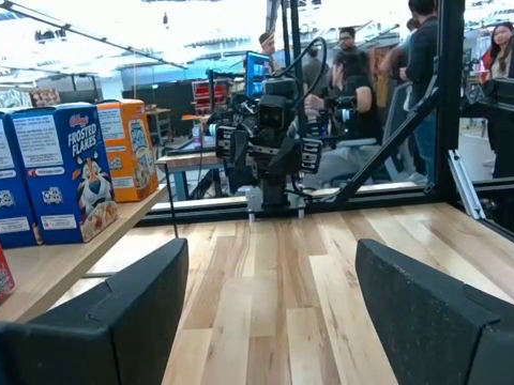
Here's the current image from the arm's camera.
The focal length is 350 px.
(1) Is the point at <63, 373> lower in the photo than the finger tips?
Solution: yes
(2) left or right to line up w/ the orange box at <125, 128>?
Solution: left
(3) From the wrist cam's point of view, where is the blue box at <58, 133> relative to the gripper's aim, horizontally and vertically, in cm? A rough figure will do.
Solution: left: 17 / up: 1
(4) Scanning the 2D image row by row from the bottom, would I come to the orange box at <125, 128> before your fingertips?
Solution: no
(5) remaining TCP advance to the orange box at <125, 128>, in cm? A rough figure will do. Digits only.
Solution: 29
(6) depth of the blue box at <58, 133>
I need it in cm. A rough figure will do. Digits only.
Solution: 29
